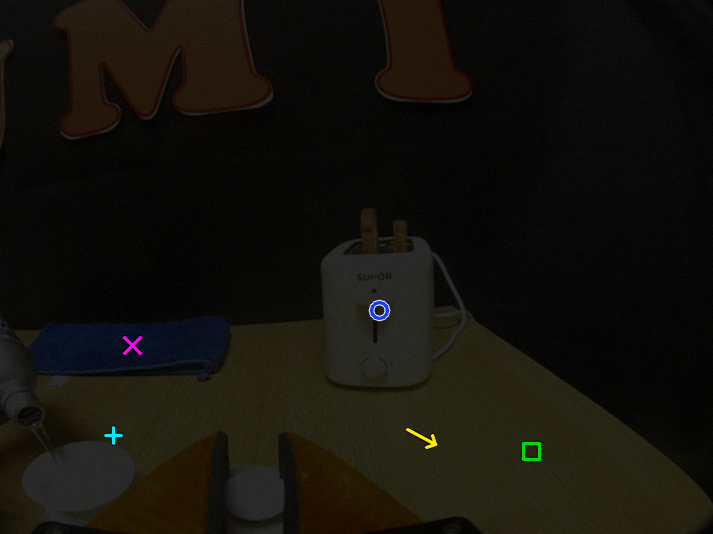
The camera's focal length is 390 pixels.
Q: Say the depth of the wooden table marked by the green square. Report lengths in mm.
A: approximately 275 mm
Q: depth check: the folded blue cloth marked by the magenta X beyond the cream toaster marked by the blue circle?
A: yes
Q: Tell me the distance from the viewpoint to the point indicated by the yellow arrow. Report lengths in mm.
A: approximately 306 mm
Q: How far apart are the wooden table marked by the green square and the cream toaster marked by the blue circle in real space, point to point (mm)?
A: approximately 224 mm
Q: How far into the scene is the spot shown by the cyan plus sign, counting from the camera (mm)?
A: approximately 294 mm
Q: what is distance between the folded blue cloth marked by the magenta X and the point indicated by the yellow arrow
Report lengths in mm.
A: approximately 453 mm
